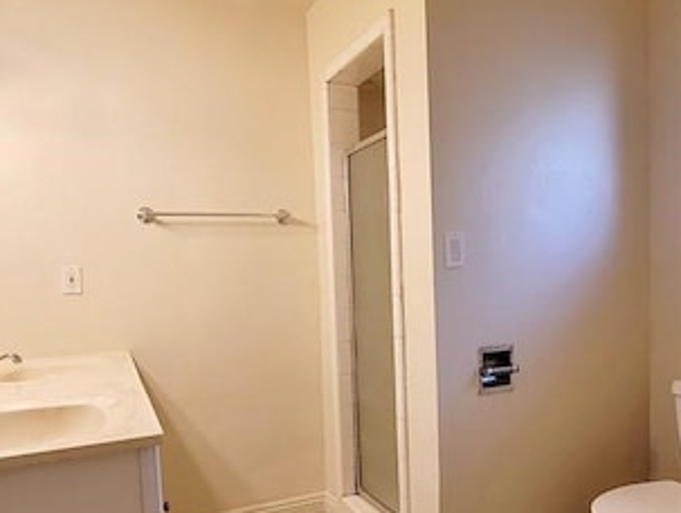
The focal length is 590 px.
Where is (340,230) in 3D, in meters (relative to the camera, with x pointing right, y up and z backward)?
(0.02, 0.10, -2.62)

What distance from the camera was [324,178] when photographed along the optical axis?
8.75ft

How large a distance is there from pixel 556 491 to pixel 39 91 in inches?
94.8

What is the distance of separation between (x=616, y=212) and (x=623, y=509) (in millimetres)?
1058

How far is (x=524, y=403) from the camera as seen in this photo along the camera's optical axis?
190 cm

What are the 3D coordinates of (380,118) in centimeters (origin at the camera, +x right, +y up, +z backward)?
(22, 65, -295)

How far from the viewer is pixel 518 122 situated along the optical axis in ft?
6.37

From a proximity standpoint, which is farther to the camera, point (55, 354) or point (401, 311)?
point (55, 354)

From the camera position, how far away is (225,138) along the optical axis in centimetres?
265

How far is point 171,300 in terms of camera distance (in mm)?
2544

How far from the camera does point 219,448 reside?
2575mm

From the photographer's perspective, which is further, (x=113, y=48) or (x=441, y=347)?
(x=113, y=48)

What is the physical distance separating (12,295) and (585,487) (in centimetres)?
224

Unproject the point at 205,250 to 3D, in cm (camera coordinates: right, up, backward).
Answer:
(-55, 1, -260)

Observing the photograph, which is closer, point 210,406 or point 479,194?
point 479,194

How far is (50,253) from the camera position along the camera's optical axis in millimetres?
2408

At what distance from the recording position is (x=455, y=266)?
183 centimetres

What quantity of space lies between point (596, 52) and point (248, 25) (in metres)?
1.46

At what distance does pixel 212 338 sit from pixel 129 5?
4.47 ft

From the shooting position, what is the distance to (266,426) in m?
2.66

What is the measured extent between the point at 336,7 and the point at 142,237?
1202 millimetres
